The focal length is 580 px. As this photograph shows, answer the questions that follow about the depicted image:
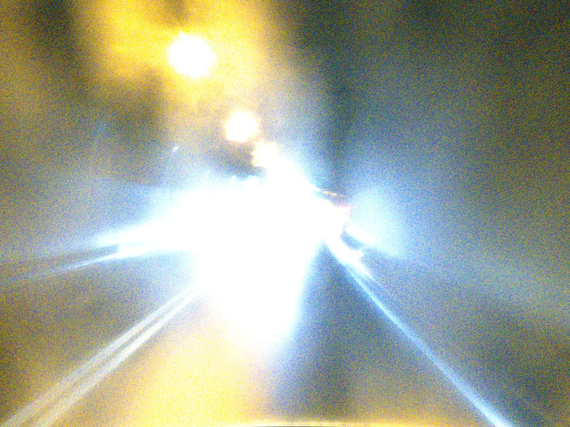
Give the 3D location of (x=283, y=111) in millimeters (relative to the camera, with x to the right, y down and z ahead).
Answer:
(-46, -3607, 21335)

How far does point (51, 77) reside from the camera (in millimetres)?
14922

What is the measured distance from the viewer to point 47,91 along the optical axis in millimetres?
15421

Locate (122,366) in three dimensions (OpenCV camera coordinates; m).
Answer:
(-1.62, 1.46, 5.78)

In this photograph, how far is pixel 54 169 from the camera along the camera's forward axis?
17150mm

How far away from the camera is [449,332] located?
23.1ft

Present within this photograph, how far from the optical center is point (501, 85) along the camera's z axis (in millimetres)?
8753

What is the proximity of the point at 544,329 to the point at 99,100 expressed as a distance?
15261mm

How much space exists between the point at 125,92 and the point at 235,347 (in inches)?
499

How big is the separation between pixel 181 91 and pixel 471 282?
1090cm

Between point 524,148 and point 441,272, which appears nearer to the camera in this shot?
point 524,148

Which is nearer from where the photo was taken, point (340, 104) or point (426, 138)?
point (426, 138)

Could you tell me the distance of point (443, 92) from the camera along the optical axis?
11.6 m

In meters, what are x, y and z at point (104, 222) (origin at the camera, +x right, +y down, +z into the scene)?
(-6.63, 0.31, 21.27)

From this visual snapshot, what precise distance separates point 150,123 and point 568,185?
18397 mm

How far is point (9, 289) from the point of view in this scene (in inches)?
437

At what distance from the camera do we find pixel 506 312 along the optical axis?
802 centimetres

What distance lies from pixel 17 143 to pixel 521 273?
1245cm

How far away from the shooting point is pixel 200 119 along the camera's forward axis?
22.6 metres

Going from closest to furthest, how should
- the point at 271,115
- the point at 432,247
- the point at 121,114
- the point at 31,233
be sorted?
the point at 432,247
the point at 31,233
the point at 121,114
the point at 271,115

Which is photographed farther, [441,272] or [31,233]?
[31,233]

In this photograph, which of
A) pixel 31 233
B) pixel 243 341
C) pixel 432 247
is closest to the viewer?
pixel 243 341

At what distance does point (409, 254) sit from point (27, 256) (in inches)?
402
